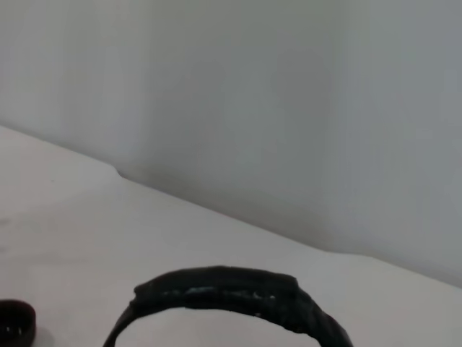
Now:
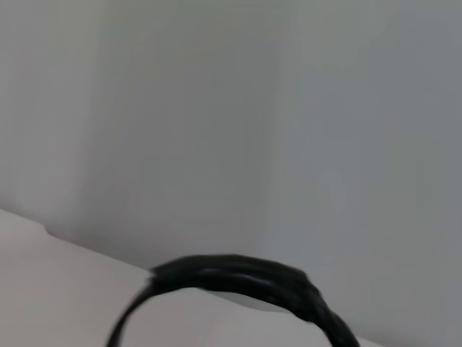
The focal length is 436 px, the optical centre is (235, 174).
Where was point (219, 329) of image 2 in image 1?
[291, 273]
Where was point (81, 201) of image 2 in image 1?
[147, 143]
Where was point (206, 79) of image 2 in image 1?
[266, 12]
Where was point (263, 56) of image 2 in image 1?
out of view
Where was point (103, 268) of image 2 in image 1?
[175, 211]
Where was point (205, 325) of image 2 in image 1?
[277, 269]
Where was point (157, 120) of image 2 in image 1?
[215, 60]
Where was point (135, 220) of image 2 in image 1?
[200, 162]
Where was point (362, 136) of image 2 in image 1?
[444, 72]
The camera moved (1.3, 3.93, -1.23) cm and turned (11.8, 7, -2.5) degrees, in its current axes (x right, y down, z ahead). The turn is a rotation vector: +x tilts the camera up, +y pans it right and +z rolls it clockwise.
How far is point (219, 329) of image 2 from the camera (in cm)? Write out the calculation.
Same point in image 1: (291, 273)
Lens distortion: small
Corrected for the turn = (291, 273) rotated by (-11.8, -7, 2.5) degrees = (233, 374)
Parallax in y = 374 - 329 = 45 px
Pixels from centre = 374 - 174 = 200 px
Depth = (focal length × move down - pixels from centre × move ahead) / parallax = (436 × 3.93 - 200 × (-1.23)) / 45 = (1713.48 - (-246)) / 45 = 1959.48 / 45 = 43.5 cm
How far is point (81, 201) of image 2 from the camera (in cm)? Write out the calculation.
Same point in image 1: (147, 143)
Lens distortion: small
Corrected for the turn = (147, 143) rotated by (-11.8, -7, 2.5) degrees = (89, 229)
Parallax in y = 229 - 201 = 28 px
Pixels from centre = 229 - 174 = 55 px
Depth = (focal length × move down - pixels from centre × move ahead) / parallax = (436 × 3.93 - 55 × (-1.23)) / 28 = (1713.48 - (-67.65)) / 28 = 1781.13 / 28 = 63.6 cm
